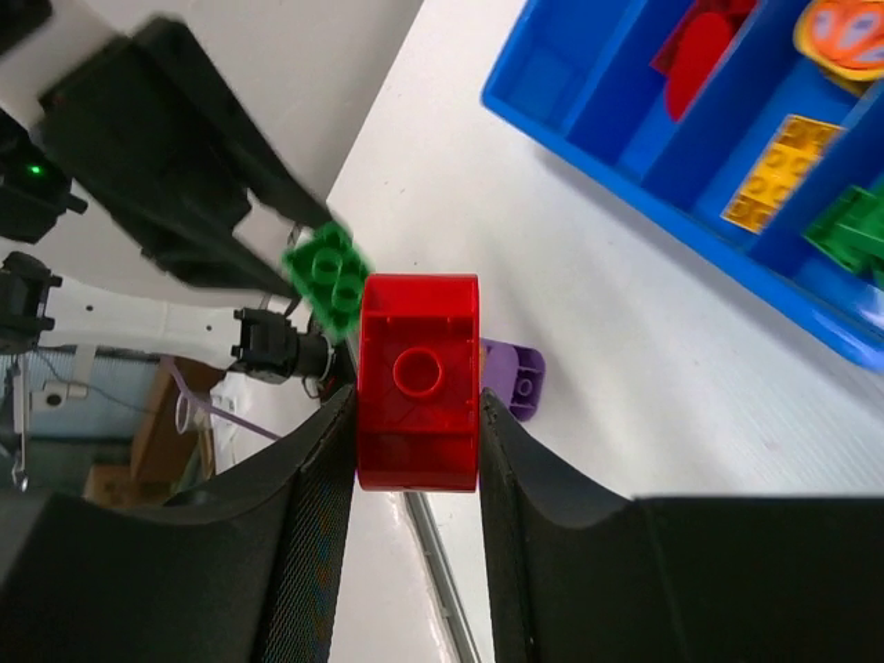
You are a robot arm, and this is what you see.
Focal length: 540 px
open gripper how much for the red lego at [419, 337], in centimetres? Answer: 3.1 cm
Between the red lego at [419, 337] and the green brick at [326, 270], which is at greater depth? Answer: the green brick
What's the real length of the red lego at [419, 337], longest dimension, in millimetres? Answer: 56 mm
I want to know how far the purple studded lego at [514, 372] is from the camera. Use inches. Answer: 16.9 in
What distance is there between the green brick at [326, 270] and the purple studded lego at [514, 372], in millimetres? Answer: 223 mm
